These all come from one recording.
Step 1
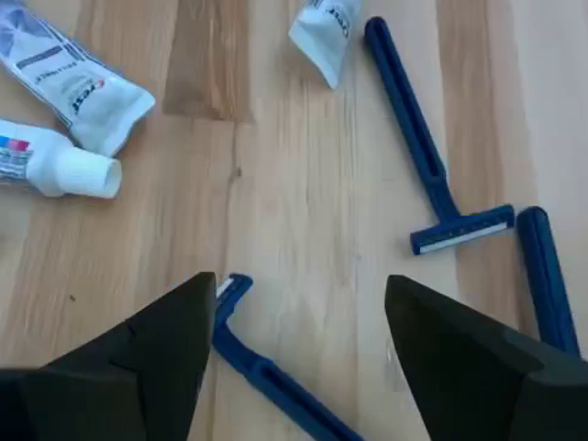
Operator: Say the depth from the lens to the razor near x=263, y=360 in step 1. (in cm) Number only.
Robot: 14.6
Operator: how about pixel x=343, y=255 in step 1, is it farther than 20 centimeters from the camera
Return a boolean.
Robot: False
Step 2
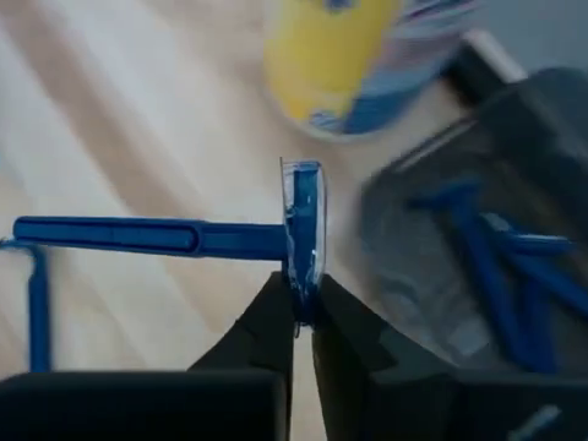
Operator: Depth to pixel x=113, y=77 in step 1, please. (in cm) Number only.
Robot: 15.5
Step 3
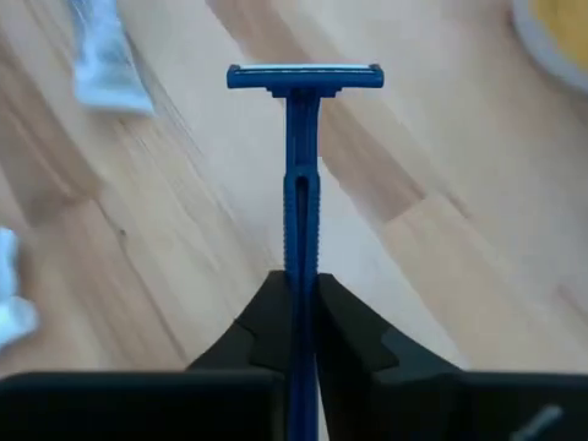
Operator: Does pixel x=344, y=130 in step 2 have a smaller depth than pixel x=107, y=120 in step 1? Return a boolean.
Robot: False
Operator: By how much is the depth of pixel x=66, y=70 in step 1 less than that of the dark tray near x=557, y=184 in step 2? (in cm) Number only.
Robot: 10.7
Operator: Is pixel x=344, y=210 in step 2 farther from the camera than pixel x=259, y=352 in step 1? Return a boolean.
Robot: True
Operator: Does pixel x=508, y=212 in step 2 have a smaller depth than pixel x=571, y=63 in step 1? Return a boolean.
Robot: False
